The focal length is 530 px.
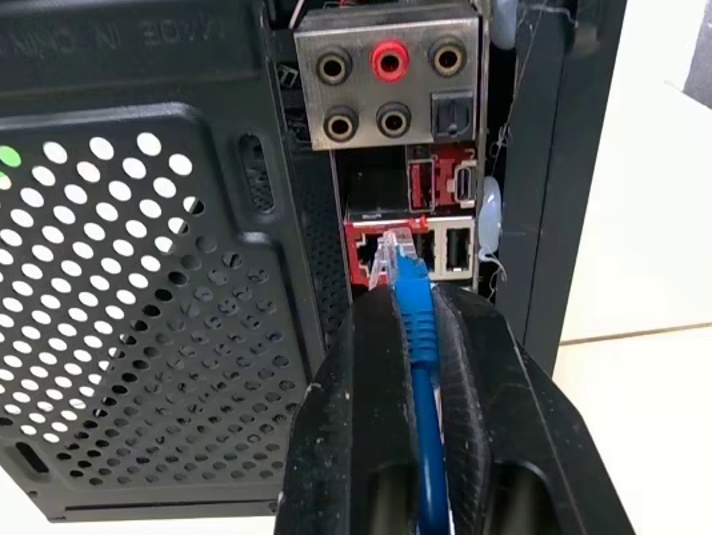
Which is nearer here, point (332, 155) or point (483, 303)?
point (483, 303)

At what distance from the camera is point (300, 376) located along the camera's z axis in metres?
0.161

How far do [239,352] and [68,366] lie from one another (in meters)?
0.052

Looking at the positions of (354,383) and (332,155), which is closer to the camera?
(354,383)

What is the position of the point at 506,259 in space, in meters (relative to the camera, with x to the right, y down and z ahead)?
(0.038, -0.002, 0.134)

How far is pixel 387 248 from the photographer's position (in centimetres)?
12.6

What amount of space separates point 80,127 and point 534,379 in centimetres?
10.1

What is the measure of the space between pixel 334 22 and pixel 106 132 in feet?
0.175

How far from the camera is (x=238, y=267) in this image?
134 mm

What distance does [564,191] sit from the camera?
12.2cm

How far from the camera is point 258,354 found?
0.154 m

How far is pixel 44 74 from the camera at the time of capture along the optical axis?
10.4 centimetres

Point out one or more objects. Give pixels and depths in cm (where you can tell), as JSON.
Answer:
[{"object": "port", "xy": [379, 254], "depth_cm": 12.9}, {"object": "blue ethernet cable", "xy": [422, 376]}]

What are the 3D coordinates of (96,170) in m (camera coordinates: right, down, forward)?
(-0.058, -0.022, 0.116)

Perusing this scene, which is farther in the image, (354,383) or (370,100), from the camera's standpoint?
(370,100)

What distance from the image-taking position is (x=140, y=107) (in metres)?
0.108

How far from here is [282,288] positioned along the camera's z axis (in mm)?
139

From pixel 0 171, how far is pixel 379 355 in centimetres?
10.0
